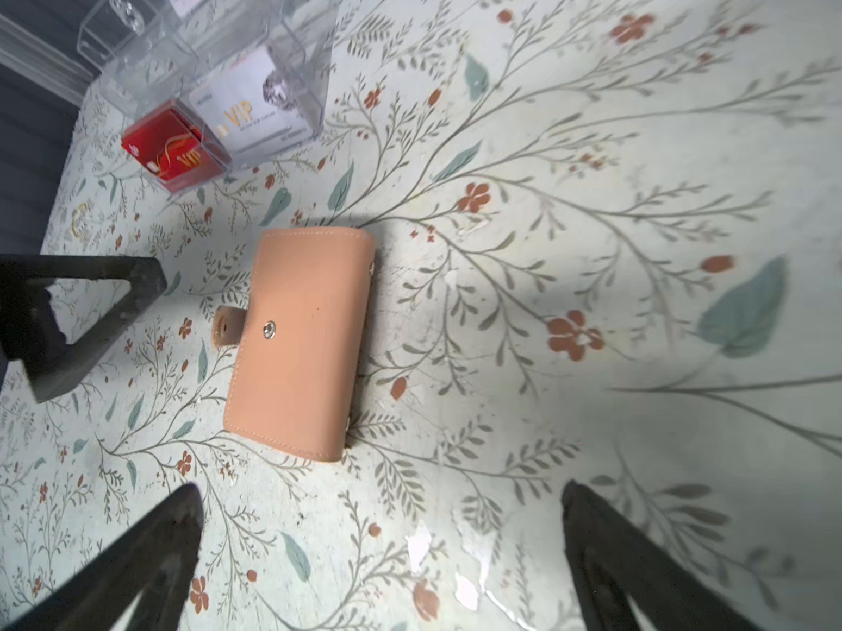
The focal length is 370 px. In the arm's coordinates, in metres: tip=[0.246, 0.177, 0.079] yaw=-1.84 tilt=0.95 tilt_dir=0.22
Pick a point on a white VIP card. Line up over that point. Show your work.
White VIP card: at (242, 105)
Where the gripper would land: (472, 478)
Error right in the image: about -0.133 m
Error up in the image: about 0.220 m
Image right, in the arm's axes = (cos(yaw), sin(yaw)) = (cos(-1.84), sin(-1.84)) = (-0.266, -0.964)
Image up, in the arm's axes = (-sin(yaw), cos(yaw)) = (0.964, -0.266)
Move = error right * image right + error up * image up = -0.133 * (-0.266, -0.964) + 0.220 * (0.964, -0.266) = (0.247, 0.070) m
Target = tip + move = (0.246, 0.177) + (0.247, 0.070) = (0.493, 0.247) m
Distance to move = sqrt(0.247^2 + 0.070^2) = 0.257 m
Lined up to begin with (within 0.02 m)? 0.257 >= 0.02, so no
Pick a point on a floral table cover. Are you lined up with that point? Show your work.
Floral table cover: at (626, 168)
Where the gripper would land: (472, 478)
Error right in the image: about 0.075 m
Error up in the image: about 0.109 m
Image right, in the arm's axes = (cos(yaw), sin(yaw)) = (cos(-1.84), sin(-1.84)) = (-0.266, -0.964)
Image up, in the arm's axes = (-sin(yaw), cos(yaw)) = (0.964, -0.266)
Move = error right * image right + error up * image up = 0.075 * (-0.266, -0.964) + 0.109 * (0.964, -0.266) = (0.085, -0.101) m
Target = tip + move = (0.246, 0.177) + (0.085, -0.101) = (0.331, 0.076) m
Distance to move = sqrt(0.085^2 + (-0.101)^2) = 0.132 m
Lined up (within 0.02 m)? 0.132 >= 0.02, so no
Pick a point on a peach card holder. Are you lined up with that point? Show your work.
Peach card holder: at (300, 326)
Where the gripper would land: (472, 478)
Error right in the image: about -0.074 m
Error up in the image: about 0.065 m
Image right, in the arm's axes = (cos(yaw), sin(yaw)) = (cos(-1.84), sin(-1.84)) = (-0.266, -0.964)
Image up, in the arm's axes = (-sin(yaw), cos(yaw)) = (0.964, -0.266)
Move = error right * image right + error up * image up = -0.074 * (-0.266, -0.964) + 0.065 * (0.964, -0.266) = (0.082, 0.054) m
Target = tip + move = (0.246, 0.177) + (0.082, 0.054) = (0.328, 0.231) m
Distance to move = sqrt(0.082^2 + 0.054^2) = 0.098 m
Lined up (within 0.02 m)? 0.098 >= 0.02, so no
